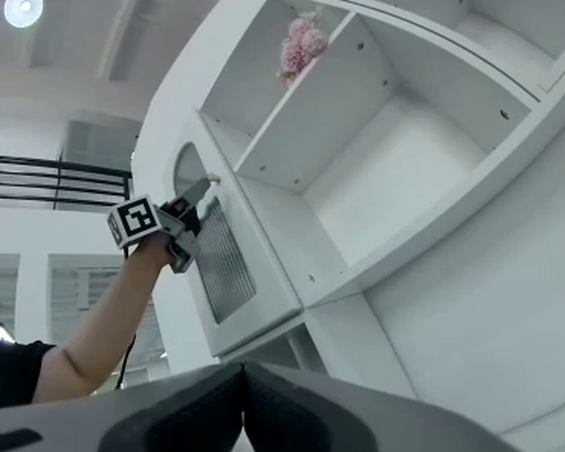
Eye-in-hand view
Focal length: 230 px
Give me the depth of the spot at column 220, row 61.
(A) 0.555 m
(B) 1.137 m
(C) 0.132 m
(D) 0.270 m
B
For the spot at column 242, row 245 and the spot at column 393, row 159, whose distance to the camera is larger?
(A) the spot at column 242, row 245
(B) the spot at column 393, row 159
B
0.21 m: is the spot at column 358, row 309 farther than that from the camera?
(A) Yes
(B) No
A
